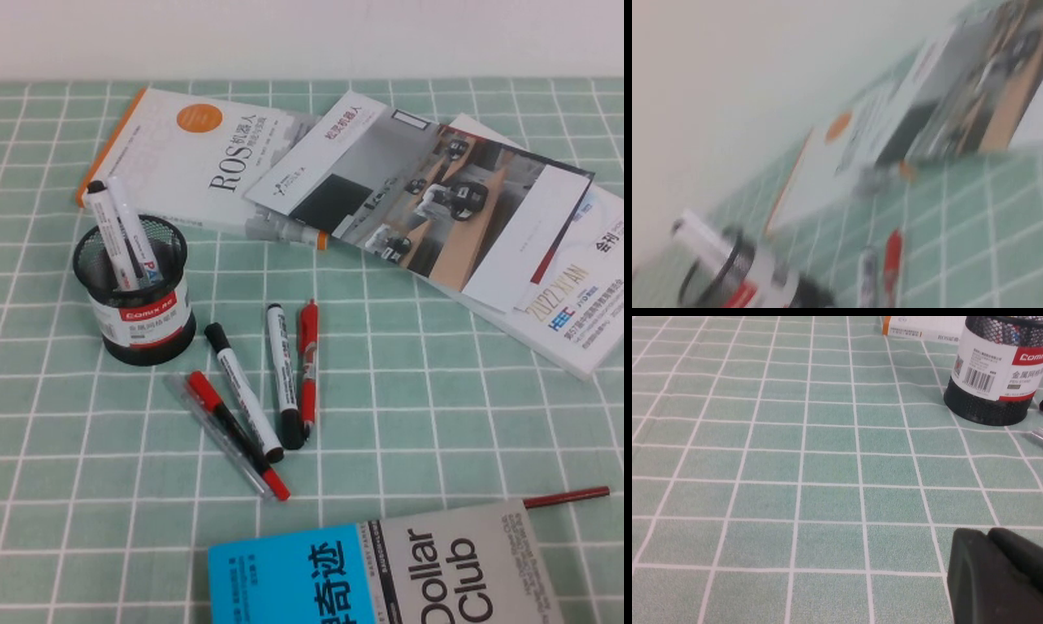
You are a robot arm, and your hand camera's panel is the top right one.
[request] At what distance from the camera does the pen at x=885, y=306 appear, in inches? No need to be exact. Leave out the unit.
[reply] 19
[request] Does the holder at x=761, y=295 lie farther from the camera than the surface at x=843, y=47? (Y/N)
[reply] N
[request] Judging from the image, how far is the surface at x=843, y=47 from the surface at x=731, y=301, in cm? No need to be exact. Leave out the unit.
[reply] 42
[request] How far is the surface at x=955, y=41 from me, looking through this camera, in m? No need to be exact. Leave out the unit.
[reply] 0.68
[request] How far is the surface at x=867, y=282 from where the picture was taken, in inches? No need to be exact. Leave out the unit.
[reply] 21
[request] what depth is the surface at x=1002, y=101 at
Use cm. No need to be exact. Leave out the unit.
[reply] 52
